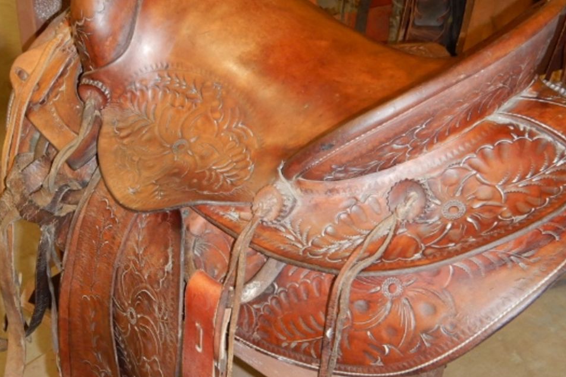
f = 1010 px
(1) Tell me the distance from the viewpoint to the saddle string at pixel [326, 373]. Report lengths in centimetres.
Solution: 81.3
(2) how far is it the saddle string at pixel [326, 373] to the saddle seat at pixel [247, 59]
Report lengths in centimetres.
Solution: 28.2
